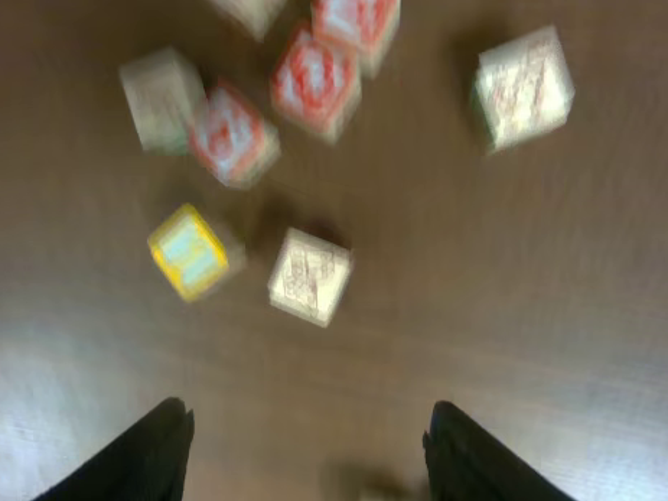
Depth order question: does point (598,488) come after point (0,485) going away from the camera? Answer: No.
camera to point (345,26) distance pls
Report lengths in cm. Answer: 19.9 centimeters.
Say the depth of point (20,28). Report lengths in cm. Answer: 24.6 centimeters.
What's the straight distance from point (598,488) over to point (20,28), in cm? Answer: 38.4 centimeters.
